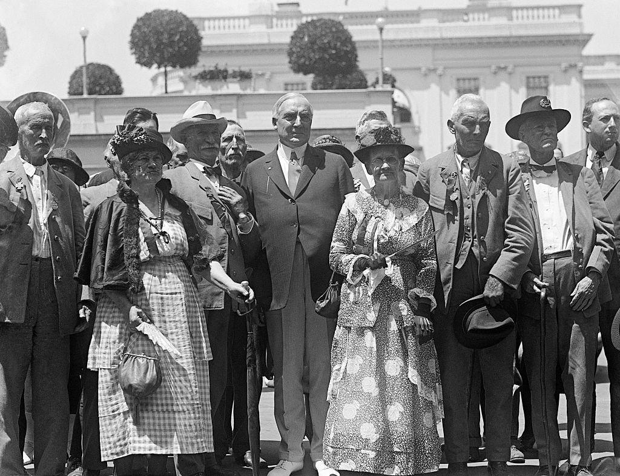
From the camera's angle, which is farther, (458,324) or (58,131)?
(58,131)

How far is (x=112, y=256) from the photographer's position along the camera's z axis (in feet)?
17.1

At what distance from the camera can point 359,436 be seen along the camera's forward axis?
17.8ft

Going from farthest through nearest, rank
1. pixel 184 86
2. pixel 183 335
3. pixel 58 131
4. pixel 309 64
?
pixel 184 86
pixel 309 64
pixel 58 131
pixel 183 335

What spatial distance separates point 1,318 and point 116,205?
3.18 ft

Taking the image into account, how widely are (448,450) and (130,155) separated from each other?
265 centimetres

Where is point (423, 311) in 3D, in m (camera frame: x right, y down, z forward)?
(0.69, 0.45, 5.50)

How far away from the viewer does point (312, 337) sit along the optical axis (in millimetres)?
5934

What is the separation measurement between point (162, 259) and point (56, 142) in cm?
180

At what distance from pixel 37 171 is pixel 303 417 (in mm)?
2345

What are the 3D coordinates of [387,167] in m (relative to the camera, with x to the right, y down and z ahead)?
(0.49, -0.44, 5.62)

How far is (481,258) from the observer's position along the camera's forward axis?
5.68 meters

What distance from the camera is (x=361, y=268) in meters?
5.56

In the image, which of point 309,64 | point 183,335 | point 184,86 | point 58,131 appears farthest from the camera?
point 184,86

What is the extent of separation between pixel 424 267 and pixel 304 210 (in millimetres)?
913

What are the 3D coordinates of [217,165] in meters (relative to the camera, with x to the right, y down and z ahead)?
(-0.65, -0.51, 6.32)

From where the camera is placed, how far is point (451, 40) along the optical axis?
52375 millimetres

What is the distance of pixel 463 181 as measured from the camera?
582cm

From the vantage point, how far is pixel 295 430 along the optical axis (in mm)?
5828

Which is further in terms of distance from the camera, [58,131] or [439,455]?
[58,131]

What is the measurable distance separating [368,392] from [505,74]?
1950 inches

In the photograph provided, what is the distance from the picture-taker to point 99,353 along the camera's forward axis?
17.2 feet
